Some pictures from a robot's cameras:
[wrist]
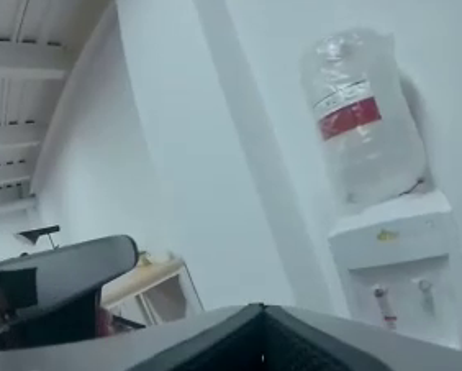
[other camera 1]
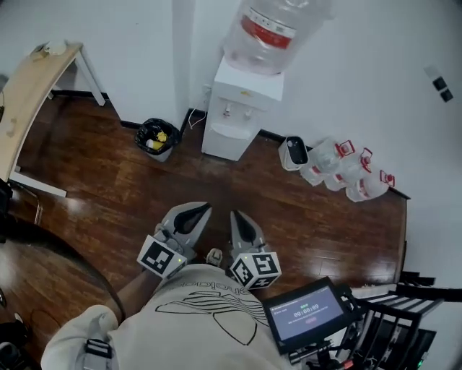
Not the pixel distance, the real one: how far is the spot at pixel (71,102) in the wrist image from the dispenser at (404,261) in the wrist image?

About 3.10 m

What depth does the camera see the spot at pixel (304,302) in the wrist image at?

About 0.79 m

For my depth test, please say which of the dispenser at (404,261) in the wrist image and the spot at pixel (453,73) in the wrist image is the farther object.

The spot at pixel (453,73) in the wrist image

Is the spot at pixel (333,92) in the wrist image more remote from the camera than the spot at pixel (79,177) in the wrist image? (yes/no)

No

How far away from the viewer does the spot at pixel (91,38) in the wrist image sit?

About 1.72 m

